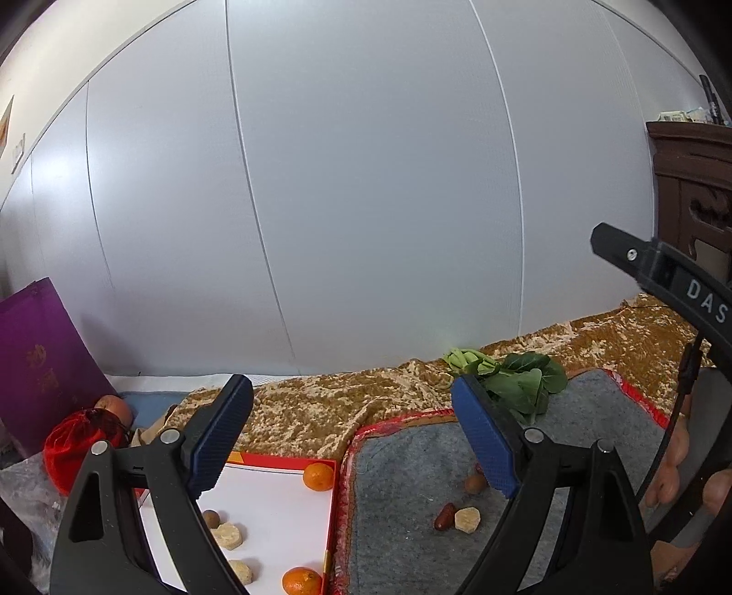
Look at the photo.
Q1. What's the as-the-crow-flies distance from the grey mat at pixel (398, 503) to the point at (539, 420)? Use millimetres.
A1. 195 millimetres

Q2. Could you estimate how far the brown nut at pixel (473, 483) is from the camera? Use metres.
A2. 0.224 metres

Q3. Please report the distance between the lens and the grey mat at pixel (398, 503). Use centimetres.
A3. 23.7 centimetres

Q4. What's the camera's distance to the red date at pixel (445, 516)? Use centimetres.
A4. 20.1 centimetres

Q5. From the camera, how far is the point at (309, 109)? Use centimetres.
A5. 32.0 centimetres

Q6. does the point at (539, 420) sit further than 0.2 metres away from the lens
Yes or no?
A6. yes

